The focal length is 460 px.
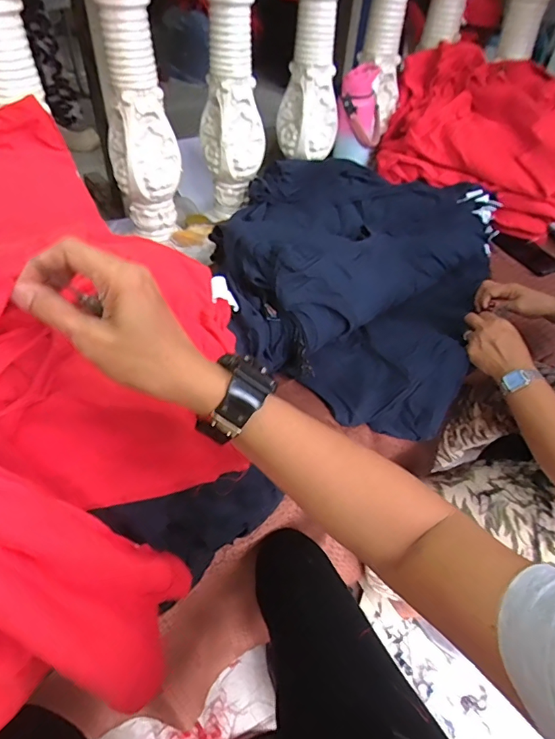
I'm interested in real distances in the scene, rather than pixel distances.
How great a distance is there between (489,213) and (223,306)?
0.681 m

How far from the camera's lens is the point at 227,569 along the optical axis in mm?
760

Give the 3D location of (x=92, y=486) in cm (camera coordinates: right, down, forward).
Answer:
(-15.1, 9.5, 37.5)

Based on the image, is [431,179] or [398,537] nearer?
[398,537]

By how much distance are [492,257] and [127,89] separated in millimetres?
808

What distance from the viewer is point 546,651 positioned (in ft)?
0.793

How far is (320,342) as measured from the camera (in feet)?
2.219

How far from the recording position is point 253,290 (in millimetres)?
669

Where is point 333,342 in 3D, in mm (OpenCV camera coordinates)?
(89, -43, 731)

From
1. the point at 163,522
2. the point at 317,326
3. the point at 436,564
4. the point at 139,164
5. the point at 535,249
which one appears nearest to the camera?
the point at 436,564

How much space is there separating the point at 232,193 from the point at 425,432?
0.690m

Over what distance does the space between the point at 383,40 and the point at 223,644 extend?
136.9 centimetres

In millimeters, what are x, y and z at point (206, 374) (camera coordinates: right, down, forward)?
(-49, 3, 317)

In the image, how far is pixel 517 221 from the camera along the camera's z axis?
1049 mm

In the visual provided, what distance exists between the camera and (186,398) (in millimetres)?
308

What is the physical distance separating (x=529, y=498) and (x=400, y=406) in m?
0.259

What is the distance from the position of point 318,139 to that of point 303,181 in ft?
0.567

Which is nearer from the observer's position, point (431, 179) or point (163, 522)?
point (163, 522)

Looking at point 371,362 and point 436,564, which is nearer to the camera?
point 436,564

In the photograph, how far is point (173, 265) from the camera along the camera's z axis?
55.5cm

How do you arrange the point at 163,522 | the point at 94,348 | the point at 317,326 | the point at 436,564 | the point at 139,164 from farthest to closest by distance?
the point at 139,164
the point at 317,326
the point at 163,522
the point at 436,564
the point at 94,348

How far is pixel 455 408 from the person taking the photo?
120.3 centimetres

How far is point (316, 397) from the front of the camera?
0.716 m
